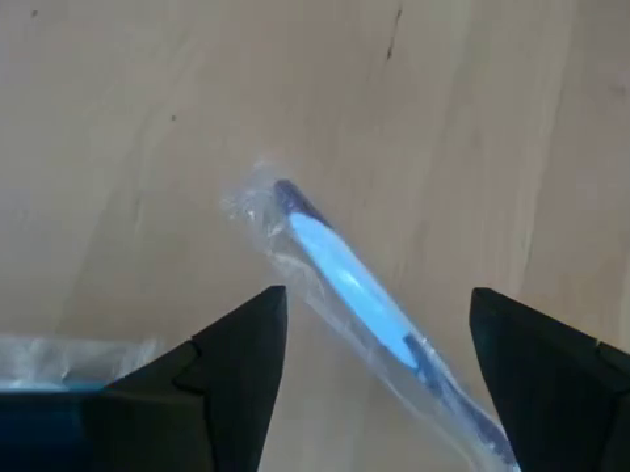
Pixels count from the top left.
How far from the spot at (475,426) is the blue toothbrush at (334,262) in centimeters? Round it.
8

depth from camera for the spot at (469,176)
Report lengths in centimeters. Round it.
15

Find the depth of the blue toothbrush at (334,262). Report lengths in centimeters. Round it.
13

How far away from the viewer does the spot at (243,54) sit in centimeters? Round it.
14

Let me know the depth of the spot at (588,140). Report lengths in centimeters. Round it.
17

